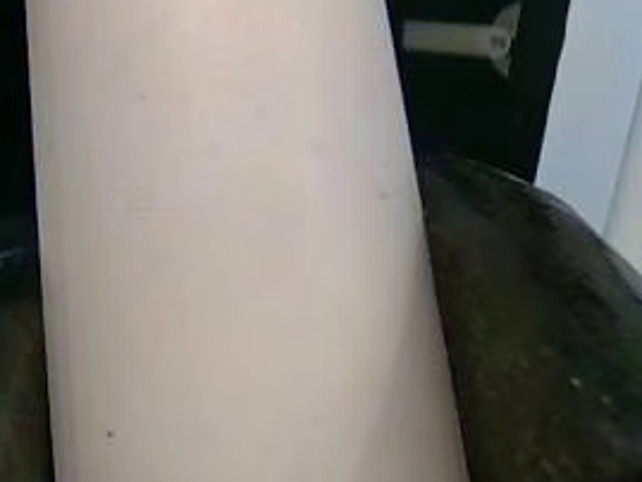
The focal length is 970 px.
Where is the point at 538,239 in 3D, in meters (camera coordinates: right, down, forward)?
(0.016, 0.000, 0.077)

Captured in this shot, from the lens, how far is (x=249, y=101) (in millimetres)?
75

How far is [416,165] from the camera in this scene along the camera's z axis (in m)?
0.090

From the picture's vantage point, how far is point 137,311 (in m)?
0.073

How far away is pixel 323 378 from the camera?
2.88 inches

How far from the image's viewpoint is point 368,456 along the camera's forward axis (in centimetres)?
7.4

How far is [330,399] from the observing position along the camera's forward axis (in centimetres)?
7.3

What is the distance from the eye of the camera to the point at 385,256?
7.8cm

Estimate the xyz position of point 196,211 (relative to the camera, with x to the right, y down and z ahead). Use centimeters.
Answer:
(-0.9, -0.2, 7.3)

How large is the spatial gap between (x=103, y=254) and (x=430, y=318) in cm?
2.6

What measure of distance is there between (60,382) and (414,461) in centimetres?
2.8

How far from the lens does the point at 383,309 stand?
0.252 feet

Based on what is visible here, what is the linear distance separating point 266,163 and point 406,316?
0.053 ft

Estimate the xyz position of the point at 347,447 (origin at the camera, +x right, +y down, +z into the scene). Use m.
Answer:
(0.002, 0.015, 0.073)

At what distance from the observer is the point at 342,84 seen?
8.0 cm

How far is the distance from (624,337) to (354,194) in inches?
0.85
